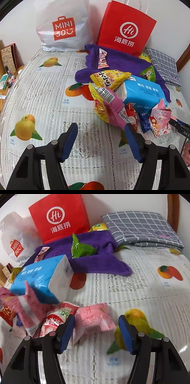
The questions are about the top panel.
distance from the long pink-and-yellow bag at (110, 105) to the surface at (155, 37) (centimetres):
56.9
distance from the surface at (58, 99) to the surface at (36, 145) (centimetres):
12.1
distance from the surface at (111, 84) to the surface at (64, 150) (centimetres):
16.8
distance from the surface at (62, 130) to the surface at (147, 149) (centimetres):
15.7
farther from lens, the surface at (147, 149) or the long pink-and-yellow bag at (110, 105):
long pink-and-yellow bag at (110, 105)
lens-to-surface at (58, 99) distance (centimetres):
20.7
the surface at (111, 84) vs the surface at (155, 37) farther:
surface at (155, 37)
